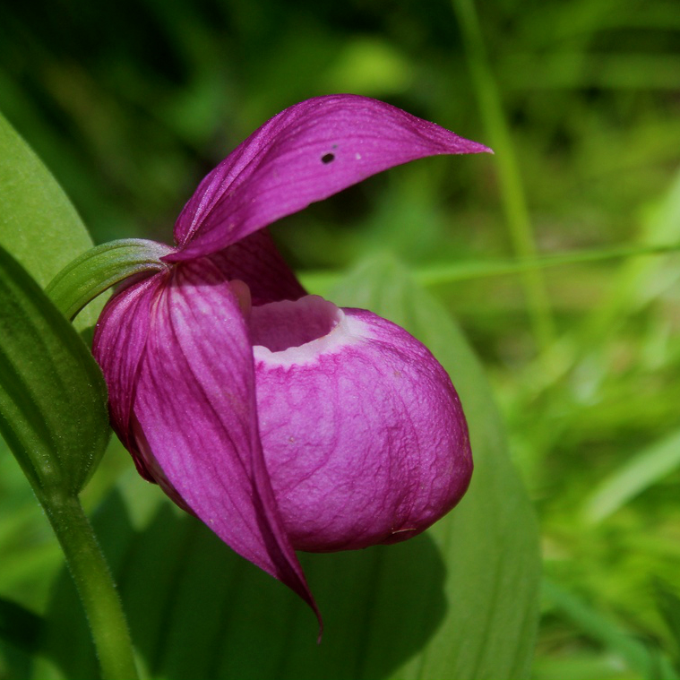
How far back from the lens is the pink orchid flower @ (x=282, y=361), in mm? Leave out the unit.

145

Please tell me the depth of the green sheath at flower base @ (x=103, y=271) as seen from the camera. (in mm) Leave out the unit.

150

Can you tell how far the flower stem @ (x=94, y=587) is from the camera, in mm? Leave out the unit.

158

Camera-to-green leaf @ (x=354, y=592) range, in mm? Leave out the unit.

187

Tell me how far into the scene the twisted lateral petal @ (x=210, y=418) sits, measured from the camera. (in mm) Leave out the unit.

142

